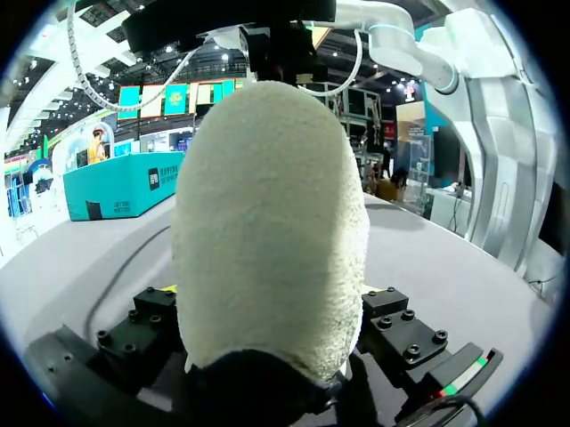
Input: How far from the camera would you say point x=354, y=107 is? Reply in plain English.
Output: Point x=354, y=107 sits 230.2cm from the camera.
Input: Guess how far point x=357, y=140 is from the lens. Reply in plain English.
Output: Along the camera's viewing axis, point x=357, y=140 is 253.5cm out.
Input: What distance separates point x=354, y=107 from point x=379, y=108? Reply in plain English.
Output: The distance separating point x=354, y=107 and point x=379, y=108 is roughly 46.9cm.
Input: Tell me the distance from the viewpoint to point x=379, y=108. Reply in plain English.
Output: From the viewpoint of this photo, point x=379, y=108 is 229.5cm away.
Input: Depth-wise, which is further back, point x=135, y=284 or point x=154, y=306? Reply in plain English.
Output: Checking point x=135, y=284 against point x=154, y=306, the farther from the camera turns out to be point x=135, y=284.
